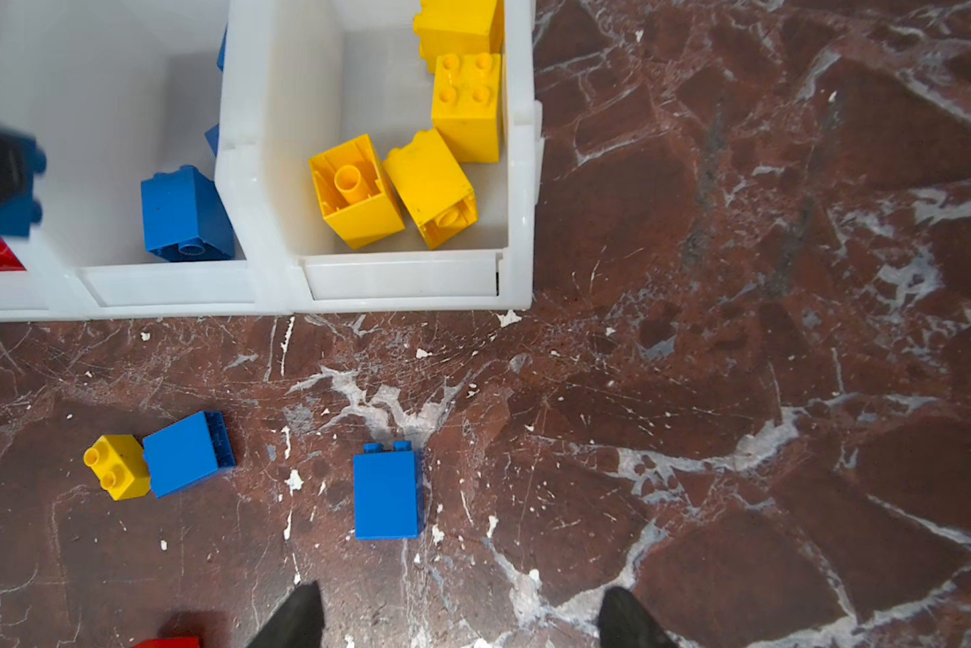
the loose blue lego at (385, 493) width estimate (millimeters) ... 34
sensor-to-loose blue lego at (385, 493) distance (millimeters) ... 221
